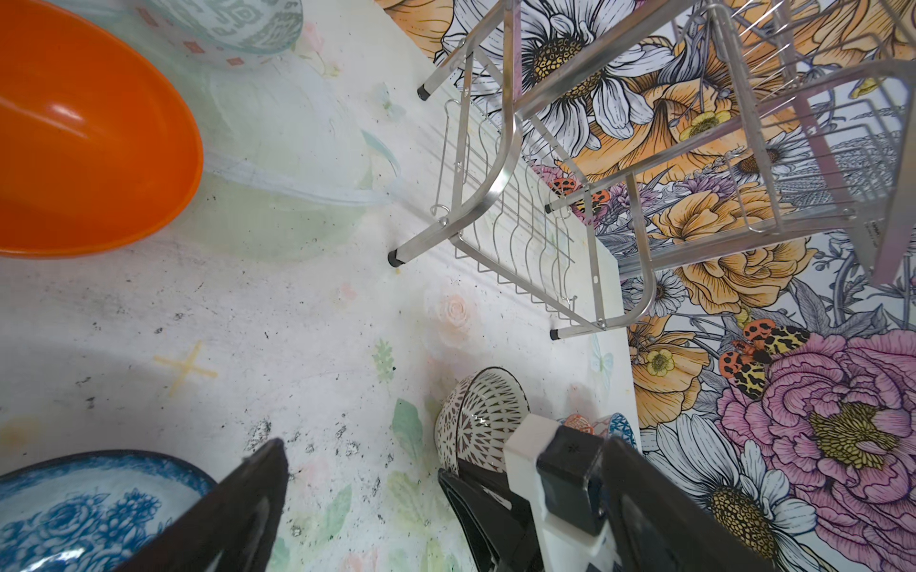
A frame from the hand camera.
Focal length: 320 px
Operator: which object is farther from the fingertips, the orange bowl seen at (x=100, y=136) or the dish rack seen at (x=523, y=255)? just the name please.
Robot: dish rack
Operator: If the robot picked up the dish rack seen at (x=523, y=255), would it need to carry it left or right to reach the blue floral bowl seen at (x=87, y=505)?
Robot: left
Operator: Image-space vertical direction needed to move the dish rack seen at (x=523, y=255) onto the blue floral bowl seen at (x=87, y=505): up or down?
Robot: down
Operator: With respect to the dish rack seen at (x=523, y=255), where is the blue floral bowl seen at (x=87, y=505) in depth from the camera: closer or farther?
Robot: closer
